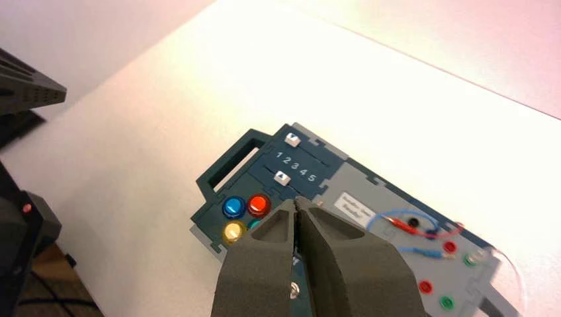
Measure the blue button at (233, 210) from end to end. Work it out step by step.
Real span ≈ 2.8 cm
Endpoints: (233, 196), (233, 218)
Span in the image = 218 − 196 = 22 px
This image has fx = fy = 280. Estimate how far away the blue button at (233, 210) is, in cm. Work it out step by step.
Distance from the camera = focal length × real span ÷ span in the image = 280 × 2.8 ÷ 22 = 35.6 cm
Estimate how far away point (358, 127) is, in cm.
51.8
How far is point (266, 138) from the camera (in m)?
0.425
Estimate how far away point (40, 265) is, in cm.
40.9
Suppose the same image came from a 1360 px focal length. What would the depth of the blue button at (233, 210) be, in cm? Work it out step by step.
Distance from the camera = focal length × real span ÷ span in the image = 1360 × 2.8 ÷ 22 = 173.1 cm
